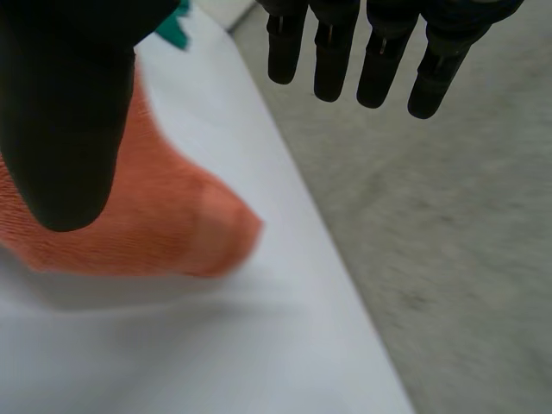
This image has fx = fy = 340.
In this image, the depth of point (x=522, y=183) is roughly 43.2 cm.
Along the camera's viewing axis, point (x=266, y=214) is 42.4 cm out.
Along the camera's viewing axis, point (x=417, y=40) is 56.7 cm out.
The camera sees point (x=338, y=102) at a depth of 63.3 cm.
